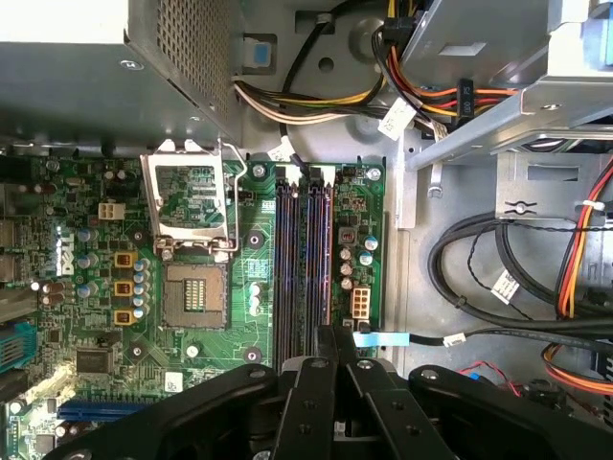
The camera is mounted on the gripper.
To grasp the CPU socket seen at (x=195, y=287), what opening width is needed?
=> I'd put it at 4.1 cm.
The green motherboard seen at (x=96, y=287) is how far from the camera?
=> Approximately 24.0 cm.
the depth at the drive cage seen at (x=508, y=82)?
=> 21.4 cm.
